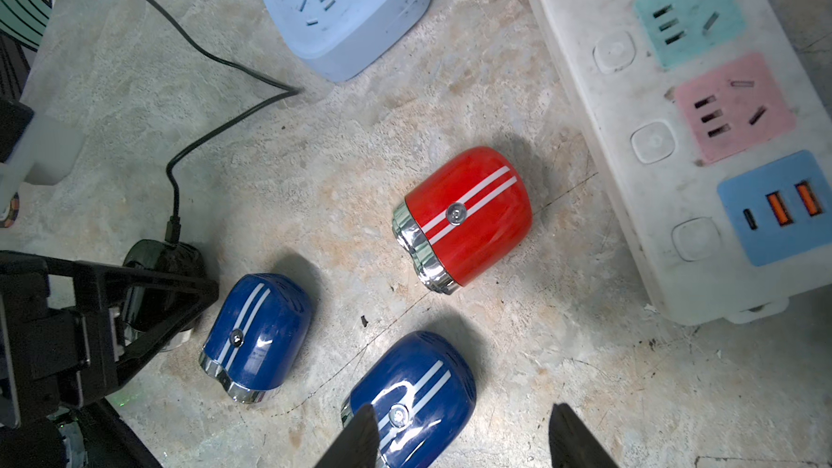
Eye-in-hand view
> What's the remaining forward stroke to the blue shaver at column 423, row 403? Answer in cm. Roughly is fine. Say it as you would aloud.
Five centimetres.
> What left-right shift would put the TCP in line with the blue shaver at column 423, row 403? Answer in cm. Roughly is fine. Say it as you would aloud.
Left two centimetres.
